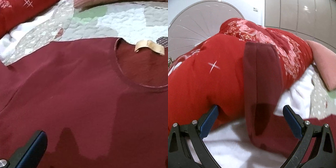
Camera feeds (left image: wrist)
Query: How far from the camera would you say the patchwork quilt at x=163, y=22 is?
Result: 25.7 cm
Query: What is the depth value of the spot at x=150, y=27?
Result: 25.5 cm
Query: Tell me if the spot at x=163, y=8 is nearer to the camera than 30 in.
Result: yes
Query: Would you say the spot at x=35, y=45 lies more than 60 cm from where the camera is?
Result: no
